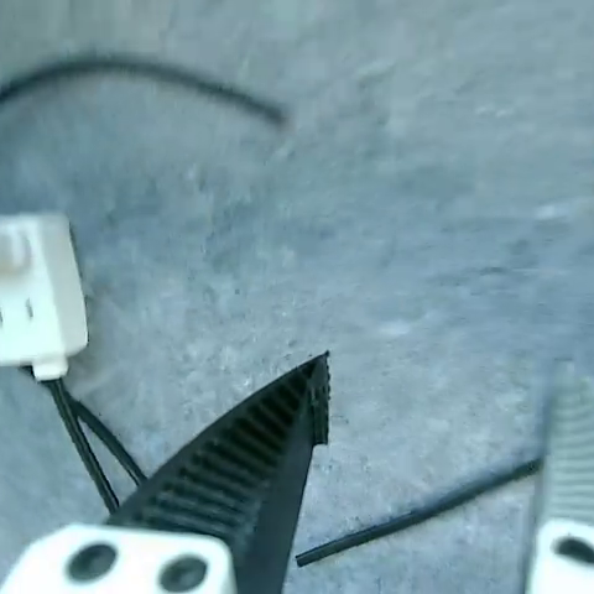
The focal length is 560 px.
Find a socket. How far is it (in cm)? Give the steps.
Pixel: (27, 291)
Opposite edges: (10, 216), (39, 379)
Size in pixels = √((39 − 10)² + (379 − 216)²) = 166 px
Real size ≈ 5.8 cm
Distance from the camera = focal length × real size / size in pixels = 560 × 5.8 / 166 = 19.6 cm
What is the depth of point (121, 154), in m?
0.194
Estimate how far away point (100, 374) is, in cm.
22.0
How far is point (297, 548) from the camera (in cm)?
22.3
